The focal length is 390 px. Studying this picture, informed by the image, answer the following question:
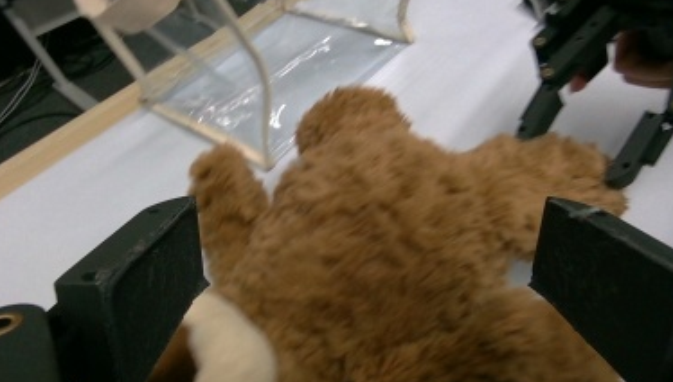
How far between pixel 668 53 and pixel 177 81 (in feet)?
1.493

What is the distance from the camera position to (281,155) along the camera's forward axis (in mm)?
365

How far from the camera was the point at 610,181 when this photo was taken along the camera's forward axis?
0.670 feet

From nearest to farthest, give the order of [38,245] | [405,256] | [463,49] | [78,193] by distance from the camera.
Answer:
[405,256] < [38,245] < [78,193] < [463,49]

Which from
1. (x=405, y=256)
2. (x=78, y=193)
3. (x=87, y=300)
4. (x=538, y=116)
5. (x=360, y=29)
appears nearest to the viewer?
(x=87, y=300)

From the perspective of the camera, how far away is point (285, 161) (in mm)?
360

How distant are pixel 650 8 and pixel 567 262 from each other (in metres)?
0.196

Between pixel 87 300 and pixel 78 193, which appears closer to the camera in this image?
pixel 87 300

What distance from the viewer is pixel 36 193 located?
36.8 cm

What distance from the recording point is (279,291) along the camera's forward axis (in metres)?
0.160

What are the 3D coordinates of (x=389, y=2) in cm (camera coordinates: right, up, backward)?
(6.5, 23.0, -47.5)

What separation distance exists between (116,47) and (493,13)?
1.415 feet

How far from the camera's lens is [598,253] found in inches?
3.03

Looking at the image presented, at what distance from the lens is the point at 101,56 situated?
199.8 cm

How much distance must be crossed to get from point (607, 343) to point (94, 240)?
1.170ft

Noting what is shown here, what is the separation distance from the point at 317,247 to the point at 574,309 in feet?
0.323

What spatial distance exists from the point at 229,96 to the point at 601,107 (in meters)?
0.373

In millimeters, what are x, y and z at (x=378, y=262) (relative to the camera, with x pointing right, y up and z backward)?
(17, -29, -159)

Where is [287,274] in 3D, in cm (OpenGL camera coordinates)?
(-2.0, -3.4, -16.1)

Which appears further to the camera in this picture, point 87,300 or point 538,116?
point 538,116

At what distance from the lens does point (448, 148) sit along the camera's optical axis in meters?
0.349

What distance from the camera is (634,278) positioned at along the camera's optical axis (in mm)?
69

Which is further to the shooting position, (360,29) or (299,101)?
(360,29)
